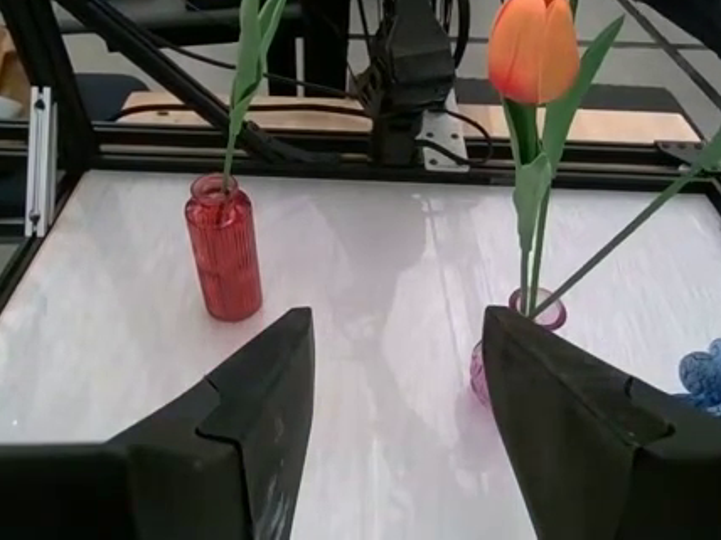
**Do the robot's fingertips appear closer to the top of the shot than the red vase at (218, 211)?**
no

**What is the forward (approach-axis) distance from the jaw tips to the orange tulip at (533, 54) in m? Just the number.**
0.110

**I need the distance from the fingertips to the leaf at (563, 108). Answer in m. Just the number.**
0.153

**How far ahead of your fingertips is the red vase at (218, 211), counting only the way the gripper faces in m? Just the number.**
0.298

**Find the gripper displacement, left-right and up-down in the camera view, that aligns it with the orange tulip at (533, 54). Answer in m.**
right by 0.056 / up by 0.050

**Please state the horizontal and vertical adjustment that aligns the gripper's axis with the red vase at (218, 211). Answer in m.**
left by 0.109 / down by 0.069

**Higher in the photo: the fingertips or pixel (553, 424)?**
the fingertips

